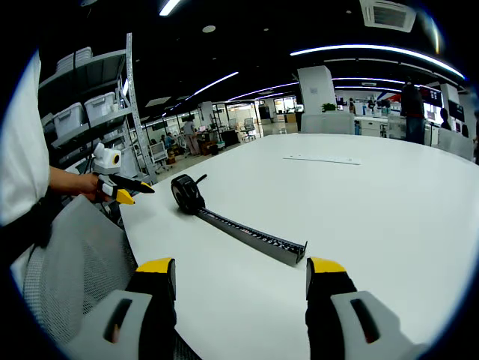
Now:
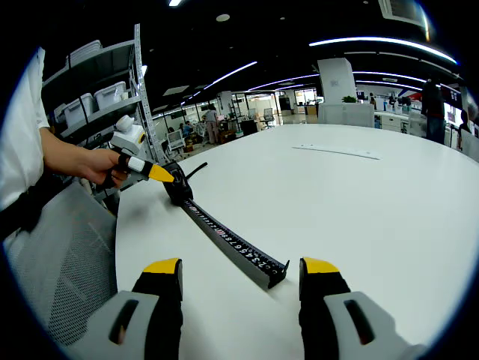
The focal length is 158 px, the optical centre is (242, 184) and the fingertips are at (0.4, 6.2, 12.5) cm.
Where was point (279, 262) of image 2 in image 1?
[299, 244]
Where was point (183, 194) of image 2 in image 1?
[197, 204]
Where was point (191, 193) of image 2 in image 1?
[203, 203]
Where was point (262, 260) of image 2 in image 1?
[286, 245]
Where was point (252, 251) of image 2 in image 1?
[276, 241]
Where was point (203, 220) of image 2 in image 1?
[225, 224]
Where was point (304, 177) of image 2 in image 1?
[299, 184]
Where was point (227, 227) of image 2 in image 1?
[249, 227]
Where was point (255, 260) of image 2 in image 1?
[281, 246]
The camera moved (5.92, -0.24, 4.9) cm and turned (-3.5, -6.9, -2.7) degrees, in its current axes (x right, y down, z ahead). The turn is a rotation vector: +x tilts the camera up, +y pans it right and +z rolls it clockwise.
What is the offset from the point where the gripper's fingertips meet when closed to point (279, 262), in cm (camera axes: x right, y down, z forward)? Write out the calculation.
Same point in image 1: (299, 244)
Lens distortion: too large to triangulate
Depth by eye ≈ 13.7 cm
Right of the camera ≈ 3.6 cm
Down from the camera ≈ 7.5 cm
From the fingertips = (right, down, depth) − fingertips = (3.6, 7.5, 13.7) − (0.4, 6.2, 12.5) = (3.2, 1.3, 1.2) cm
Between the fingers? maybe
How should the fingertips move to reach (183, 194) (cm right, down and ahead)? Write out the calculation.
Same point in image 1: (197, 204)
Lens distortion: small
With the camera's turn undone = (197, 204) rotated by (3.5, 6.9, 2.7) degrees = (217, 192)
Disparity in x = 217 − 183 = 34 px
Pixels from centre = 217 − 242 = -25 px
Depth = (focal length × move right − pixels from centre × move ahead) ÷ disparity = (158 × 5.92 − (-25) × 4.9) ÷ 34 = (935.36 − (-122.5)) ÷ 34 = 1057.86 ÷ 34 = 31.1 cm
Right of the camera ≈ -12.1 cm
Down from the camera ≈ 2.0 cm
From the fingertips = (right, down, depth) − fingertips = (-12.1, 2.0, 31.1) − (0.4, 6.2, 12.5) = (-12.5, -4.2, 18.6) cm
Between the fingers? no
